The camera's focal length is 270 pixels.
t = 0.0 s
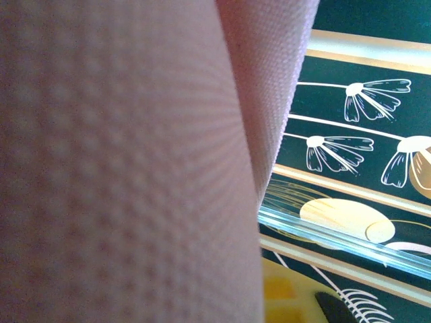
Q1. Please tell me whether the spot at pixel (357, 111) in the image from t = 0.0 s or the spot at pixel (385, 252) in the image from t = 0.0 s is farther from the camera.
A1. the spot at pixel (385, 252) in the image from t = 0.0 s

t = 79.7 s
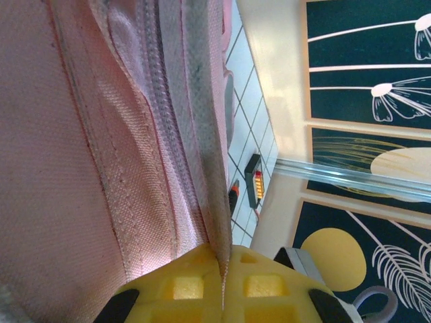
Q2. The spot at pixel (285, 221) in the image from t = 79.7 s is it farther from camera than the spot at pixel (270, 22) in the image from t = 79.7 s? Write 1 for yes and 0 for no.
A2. 1

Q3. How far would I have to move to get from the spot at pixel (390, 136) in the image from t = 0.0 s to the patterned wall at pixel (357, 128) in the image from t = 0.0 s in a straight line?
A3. 6 centimetres

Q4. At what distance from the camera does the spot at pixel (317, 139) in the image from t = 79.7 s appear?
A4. 74 centimetres

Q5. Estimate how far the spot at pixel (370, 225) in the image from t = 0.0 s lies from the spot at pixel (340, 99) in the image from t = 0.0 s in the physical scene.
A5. 45 centimetres

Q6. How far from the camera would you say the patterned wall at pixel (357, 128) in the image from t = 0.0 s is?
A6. 49 centimetres

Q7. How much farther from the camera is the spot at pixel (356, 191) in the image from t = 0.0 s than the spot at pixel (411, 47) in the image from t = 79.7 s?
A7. 22 centimetres

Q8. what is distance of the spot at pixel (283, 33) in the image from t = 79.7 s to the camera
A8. 48 centimetres

